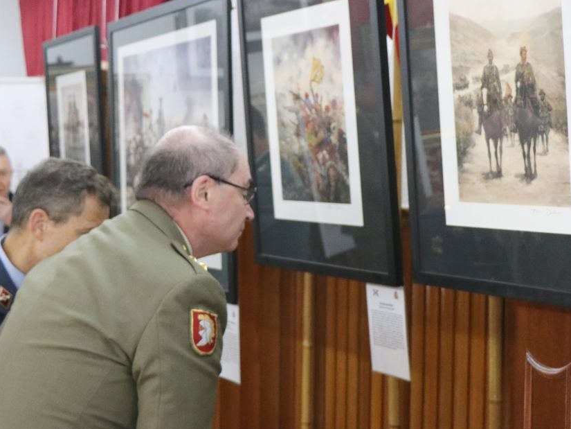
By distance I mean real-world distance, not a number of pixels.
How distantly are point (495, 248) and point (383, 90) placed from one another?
0.53 metres

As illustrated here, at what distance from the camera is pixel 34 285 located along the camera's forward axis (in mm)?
1902

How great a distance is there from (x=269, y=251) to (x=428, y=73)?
91cm

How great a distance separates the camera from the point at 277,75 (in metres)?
2.62

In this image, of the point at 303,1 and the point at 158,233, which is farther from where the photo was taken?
the point at 303,1

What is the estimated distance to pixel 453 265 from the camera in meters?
2.09

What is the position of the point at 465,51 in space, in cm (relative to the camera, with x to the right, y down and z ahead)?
(40, -36, 199)

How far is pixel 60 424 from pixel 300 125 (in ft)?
3.83

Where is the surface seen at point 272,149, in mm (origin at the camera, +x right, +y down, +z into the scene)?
(-40, -197, 2685)

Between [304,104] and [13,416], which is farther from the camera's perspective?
[304,104]

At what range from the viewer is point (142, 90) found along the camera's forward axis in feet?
11.1

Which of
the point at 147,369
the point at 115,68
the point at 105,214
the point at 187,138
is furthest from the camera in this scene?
the point at 115,68

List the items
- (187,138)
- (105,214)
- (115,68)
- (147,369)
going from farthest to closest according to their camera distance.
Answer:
(115,68)
(105,214)
(187,138)
(147,369)

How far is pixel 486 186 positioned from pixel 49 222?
45.4 inches

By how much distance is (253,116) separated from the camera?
2.73 meters

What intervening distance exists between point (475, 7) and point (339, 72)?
1.70ft

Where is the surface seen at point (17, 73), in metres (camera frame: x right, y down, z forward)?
(-2.47, -1.30, 8.08)

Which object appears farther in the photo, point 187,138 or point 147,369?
point 187,138

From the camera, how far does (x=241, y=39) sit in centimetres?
272

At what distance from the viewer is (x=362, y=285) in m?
2.62

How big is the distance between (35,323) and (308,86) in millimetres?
1065

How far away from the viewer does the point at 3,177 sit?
15.9 ft

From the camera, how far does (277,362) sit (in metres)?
3.01
